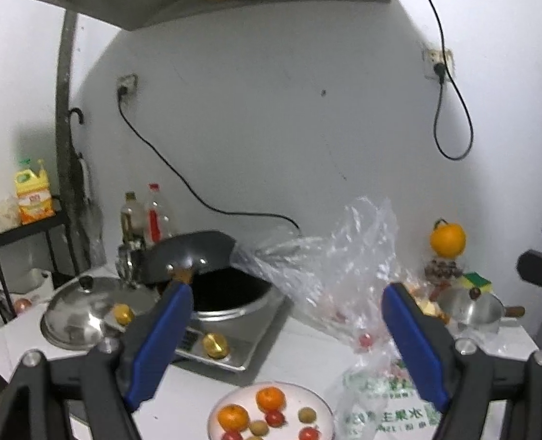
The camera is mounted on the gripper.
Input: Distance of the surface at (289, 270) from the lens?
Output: The surface at (289, 270) sits about 65.4 centimetres away.
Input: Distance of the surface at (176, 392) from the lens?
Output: The surface at (176, 392) sits about 42.7 centimetres away.
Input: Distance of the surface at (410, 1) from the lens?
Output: The surface at (410, 1) sits about 60.6 centimetres away.
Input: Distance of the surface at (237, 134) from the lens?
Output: The surface at (237, 134) sits about 83.1 centimetres away.
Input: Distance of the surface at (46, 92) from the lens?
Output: The surface at (46, 92) sits about 85.3 centimetres away.
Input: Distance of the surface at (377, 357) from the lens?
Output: The surface at (377, 357) sits about 43.9 centimetres away.
